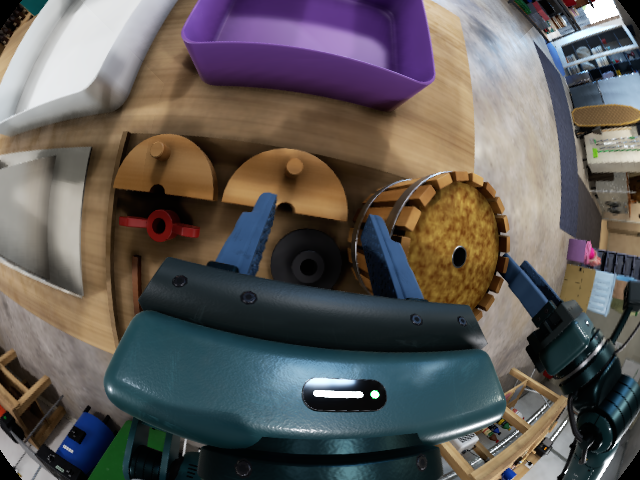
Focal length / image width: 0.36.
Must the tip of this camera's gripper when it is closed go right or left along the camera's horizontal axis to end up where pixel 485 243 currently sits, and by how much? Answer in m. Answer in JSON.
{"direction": "right", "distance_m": 0.150}

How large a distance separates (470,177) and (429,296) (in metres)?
0.101

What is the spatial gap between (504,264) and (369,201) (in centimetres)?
15.0

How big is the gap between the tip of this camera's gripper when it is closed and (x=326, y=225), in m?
0.080

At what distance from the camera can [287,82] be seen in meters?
0.192

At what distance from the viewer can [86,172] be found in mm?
168

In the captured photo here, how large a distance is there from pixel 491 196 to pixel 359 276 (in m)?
0.145

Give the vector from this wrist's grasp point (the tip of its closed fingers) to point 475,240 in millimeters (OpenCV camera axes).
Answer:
(134, 16, 17)

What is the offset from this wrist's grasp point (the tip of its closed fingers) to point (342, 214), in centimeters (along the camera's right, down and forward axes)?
(2.0, -0.8, 6.1)

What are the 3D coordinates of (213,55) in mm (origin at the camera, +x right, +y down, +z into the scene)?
(-92, -159, 139)

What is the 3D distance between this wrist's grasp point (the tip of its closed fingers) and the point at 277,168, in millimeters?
76

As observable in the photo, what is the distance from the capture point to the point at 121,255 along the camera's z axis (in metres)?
0.187

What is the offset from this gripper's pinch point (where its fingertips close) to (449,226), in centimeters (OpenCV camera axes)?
(10.0, 0.5, 0.8)

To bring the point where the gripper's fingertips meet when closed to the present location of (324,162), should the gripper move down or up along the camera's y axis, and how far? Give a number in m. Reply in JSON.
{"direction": "up", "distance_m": 0.063}

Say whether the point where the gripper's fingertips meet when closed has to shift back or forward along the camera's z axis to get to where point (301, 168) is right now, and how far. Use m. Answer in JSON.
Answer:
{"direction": "forward", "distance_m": 0.031}

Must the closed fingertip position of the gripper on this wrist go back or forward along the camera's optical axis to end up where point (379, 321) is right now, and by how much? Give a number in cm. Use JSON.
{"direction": "back", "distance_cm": 9.0}

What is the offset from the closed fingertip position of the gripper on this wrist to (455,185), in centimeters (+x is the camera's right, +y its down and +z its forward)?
(10.7, -2.8, 0.6)

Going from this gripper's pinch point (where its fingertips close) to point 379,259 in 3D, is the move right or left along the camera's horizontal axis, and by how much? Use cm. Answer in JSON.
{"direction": "right", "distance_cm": 3.1}

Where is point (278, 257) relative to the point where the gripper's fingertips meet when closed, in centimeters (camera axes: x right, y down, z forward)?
(-4.0, 3.2, 6.6)

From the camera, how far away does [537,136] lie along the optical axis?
55.99 inches
